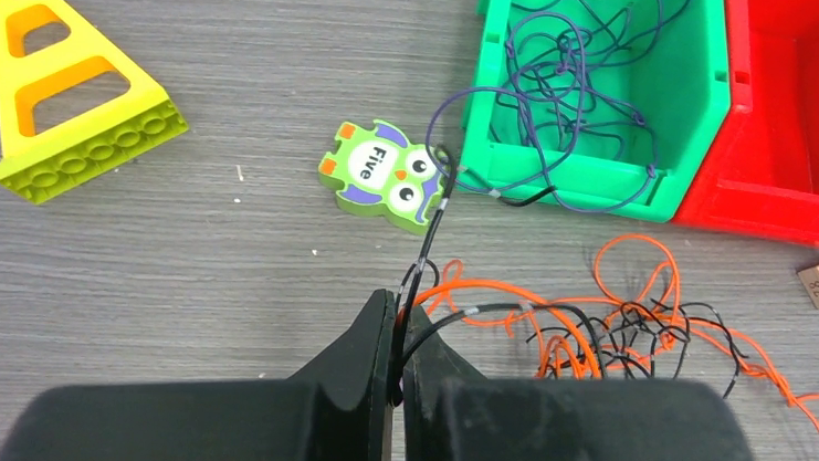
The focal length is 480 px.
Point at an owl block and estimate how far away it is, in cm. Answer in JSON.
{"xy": [379, 173], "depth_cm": 26.9}
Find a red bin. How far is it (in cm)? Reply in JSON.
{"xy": [816, 53], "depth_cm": 31.7}
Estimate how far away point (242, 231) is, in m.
0.273
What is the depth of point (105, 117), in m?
0.257
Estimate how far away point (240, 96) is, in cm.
29.8
